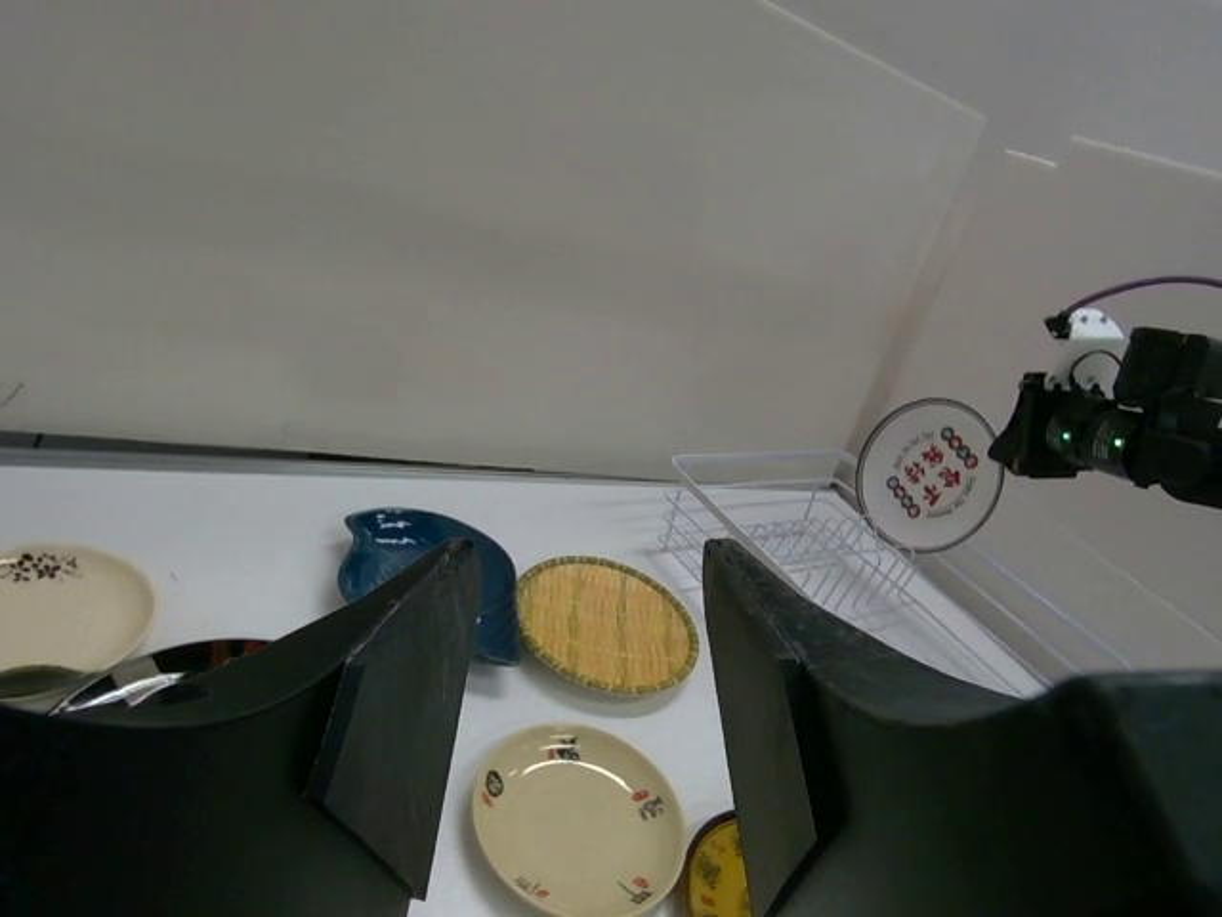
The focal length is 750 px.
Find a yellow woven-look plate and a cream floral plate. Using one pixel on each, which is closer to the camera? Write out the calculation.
Yellow woven-look plate: pixel (600, 621), depth ≈ 70.1 cm
Cream floral plate: pixel (579, 820), depth ≈ 51.8 cm
Depths: 51.8 < 70.1
Answer: cream floral plate
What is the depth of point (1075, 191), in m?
0.883
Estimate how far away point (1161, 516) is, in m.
0.807
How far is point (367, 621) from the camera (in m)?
0.098
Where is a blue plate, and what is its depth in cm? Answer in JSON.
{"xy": [392, 539], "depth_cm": 68.8}
